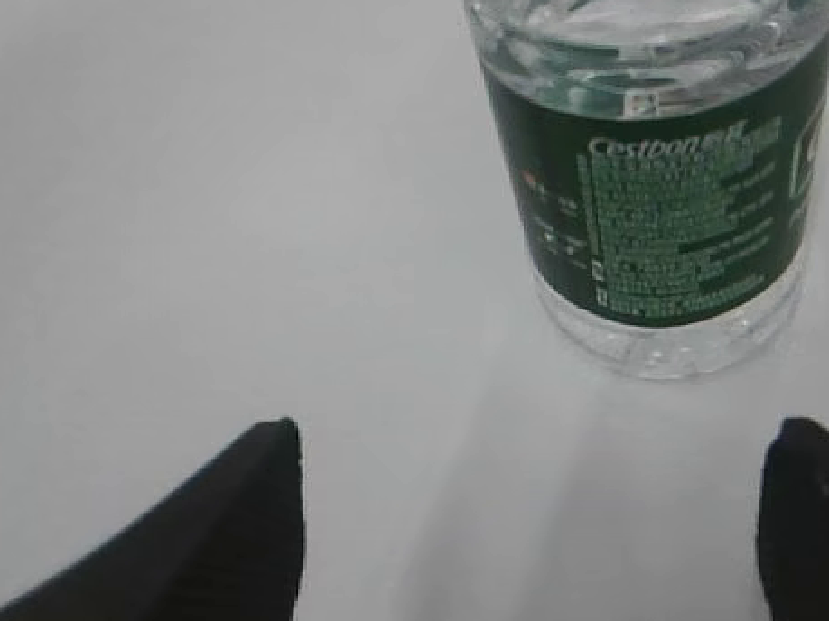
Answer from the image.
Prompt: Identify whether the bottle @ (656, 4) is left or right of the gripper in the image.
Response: Easy: right.

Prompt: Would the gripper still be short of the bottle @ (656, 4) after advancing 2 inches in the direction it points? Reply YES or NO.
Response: NO

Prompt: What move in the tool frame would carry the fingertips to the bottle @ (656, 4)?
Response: Shift 0.8 inches right, 2.2 inches up and 1.1 inches forward.

